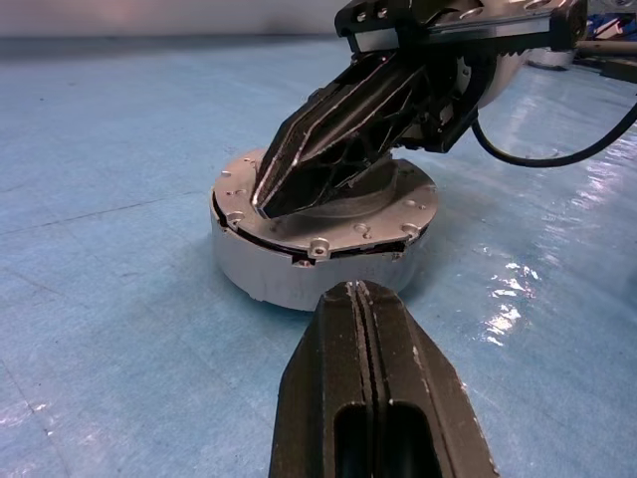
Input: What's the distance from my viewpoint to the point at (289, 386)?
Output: Around 2.6 inches.
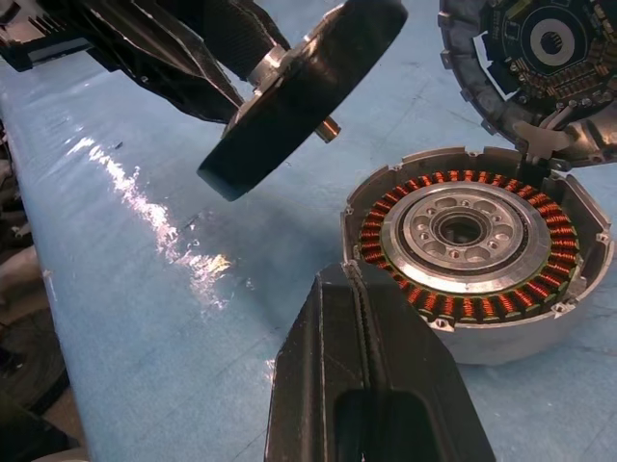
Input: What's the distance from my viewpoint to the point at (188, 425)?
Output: Around 6.0 inches.
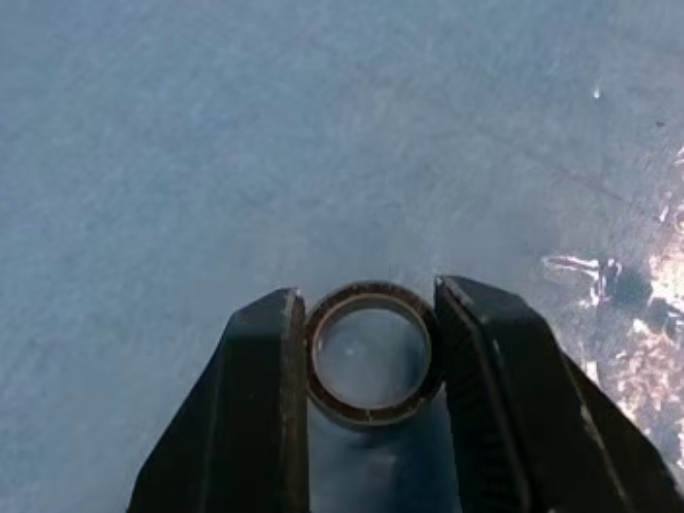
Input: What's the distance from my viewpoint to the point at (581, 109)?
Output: Around 5.6 inches.
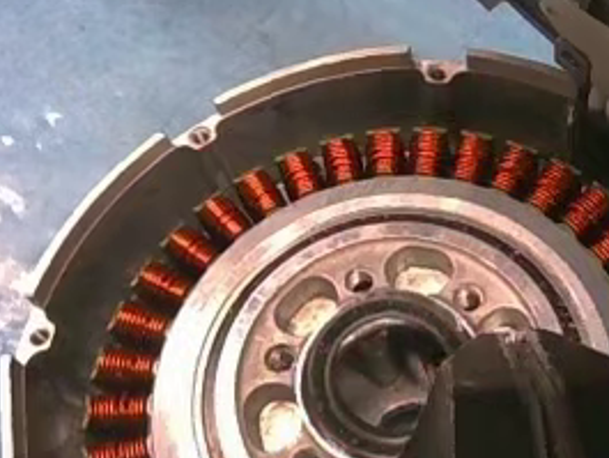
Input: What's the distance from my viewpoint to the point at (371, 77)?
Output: Around 5.2 inches.
